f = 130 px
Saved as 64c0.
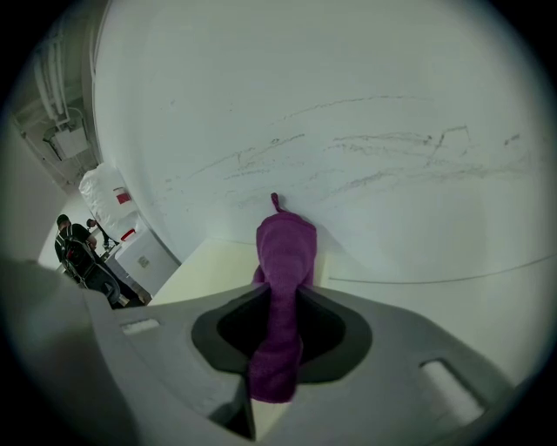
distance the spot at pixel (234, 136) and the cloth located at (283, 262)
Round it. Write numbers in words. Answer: five inches
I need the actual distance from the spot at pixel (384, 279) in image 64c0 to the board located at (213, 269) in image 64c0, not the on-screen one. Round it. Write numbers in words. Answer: nine inches
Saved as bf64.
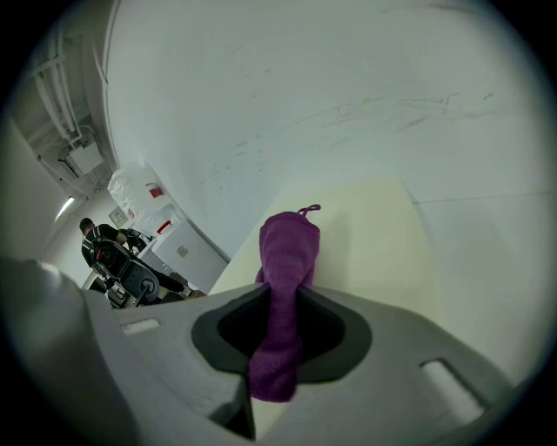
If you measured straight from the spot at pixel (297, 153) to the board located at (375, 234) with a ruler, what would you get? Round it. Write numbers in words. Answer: seven inches
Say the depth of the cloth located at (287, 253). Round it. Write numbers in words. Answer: four inches
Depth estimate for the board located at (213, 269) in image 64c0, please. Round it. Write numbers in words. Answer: seven inches
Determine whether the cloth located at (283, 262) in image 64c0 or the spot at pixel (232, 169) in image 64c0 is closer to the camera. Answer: the cloth located at (283, 262) in image 64c0
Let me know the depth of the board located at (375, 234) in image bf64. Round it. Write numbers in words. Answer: five inches
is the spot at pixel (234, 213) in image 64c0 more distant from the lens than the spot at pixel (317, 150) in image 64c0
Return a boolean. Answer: true
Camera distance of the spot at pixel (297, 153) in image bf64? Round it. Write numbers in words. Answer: nine inches
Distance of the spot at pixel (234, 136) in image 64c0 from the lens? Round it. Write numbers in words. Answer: four inches
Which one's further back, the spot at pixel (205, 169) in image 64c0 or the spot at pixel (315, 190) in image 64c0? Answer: the spot at pixel (205, 169) in image 64c0
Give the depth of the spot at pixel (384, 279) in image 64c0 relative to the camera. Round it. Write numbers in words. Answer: five inches
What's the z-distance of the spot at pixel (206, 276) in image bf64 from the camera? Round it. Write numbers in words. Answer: thirty-three inches
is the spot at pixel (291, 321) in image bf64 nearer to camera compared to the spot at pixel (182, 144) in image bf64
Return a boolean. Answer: true
